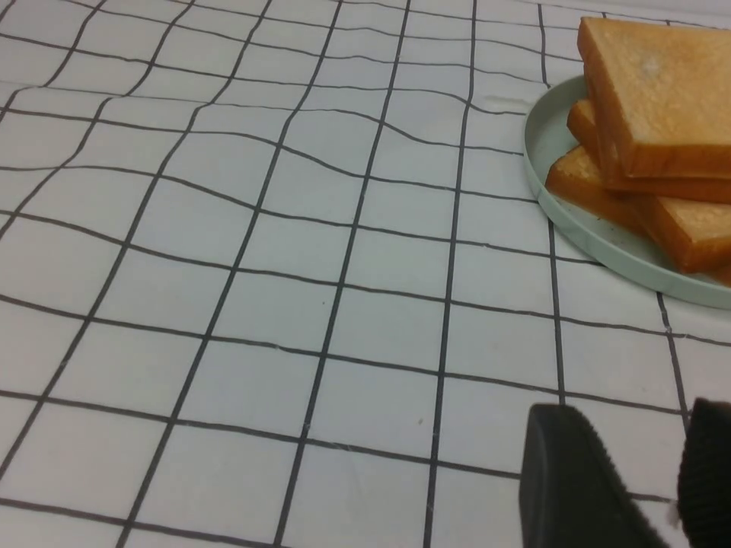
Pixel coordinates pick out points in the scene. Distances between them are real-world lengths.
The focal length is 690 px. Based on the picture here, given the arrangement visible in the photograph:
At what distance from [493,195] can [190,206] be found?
0.494 feet

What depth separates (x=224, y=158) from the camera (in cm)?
34.7

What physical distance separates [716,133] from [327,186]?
175mm

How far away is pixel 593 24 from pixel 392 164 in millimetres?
121

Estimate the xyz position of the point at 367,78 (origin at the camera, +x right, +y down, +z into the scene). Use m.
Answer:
(0.001, -0.119, 0.418)

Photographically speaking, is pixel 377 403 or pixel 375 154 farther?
pixel 375 154

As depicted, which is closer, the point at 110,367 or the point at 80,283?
the point at 110,367

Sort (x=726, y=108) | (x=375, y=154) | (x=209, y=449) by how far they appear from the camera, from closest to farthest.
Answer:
1. (x=209, y=449)
2. (x=726, y=108)
3. (x=375, y=154)

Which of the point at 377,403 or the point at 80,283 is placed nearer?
the point at 377,403

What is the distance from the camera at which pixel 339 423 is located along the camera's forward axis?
0.829ft

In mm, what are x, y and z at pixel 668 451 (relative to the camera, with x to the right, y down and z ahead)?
(113, 66, 256)

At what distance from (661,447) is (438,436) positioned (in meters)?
0.084

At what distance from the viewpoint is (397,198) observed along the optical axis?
1.128ft

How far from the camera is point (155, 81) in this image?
39.7 centimetres

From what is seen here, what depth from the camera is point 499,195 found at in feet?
1.154

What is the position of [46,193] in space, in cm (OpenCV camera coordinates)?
(-14.7, -3.7, 31.9)

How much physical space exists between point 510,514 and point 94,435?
0.481ft

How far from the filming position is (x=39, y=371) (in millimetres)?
257

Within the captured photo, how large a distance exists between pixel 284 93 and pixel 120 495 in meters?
0.249

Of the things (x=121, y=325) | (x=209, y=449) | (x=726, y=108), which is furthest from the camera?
(x=726, y=108)

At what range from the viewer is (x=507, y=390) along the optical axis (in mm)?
269

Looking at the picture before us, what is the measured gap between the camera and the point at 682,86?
310mm

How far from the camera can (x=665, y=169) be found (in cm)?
28.8
